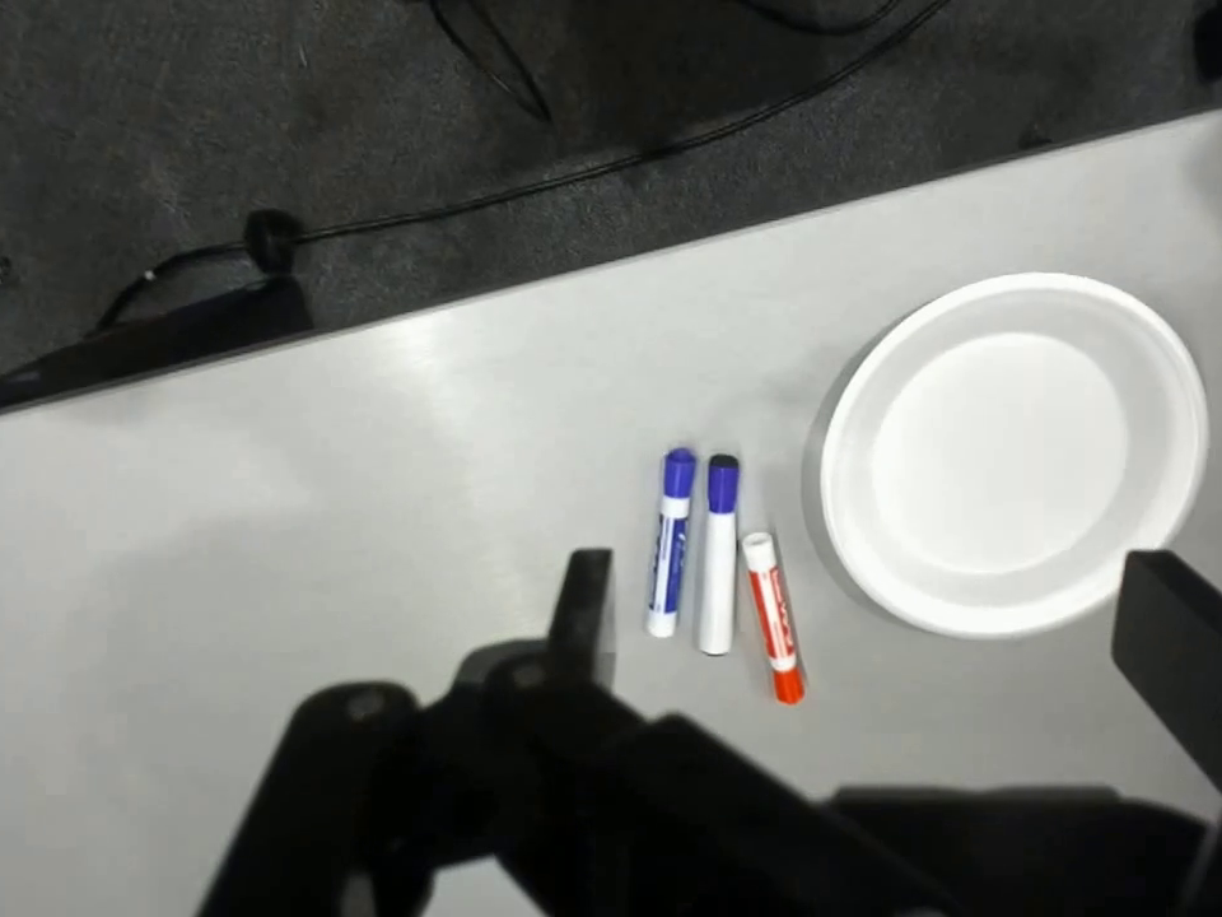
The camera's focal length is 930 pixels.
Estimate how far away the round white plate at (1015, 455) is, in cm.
51.4
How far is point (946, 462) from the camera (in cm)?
56.0
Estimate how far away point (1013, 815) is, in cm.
9.4
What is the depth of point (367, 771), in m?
0.10
